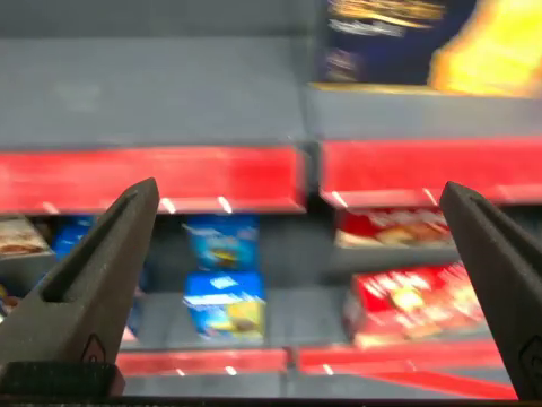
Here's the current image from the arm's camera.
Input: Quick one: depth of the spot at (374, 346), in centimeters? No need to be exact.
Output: Somewhere near 58 centimeters.
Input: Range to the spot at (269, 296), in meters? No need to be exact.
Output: Estimated at 0.61 meters.
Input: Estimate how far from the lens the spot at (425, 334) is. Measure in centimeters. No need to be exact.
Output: Somewhere near 58 centimeters.
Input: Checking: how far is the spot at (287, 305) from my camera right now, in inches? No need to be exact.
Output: The spot at (287, 305) sits about 24 inches away.
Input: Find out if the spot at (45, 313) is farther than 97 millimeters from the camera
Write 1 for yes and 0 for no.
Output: 0
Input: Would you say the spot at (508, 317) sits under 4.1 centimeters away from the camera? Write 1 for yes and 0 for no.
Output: 0
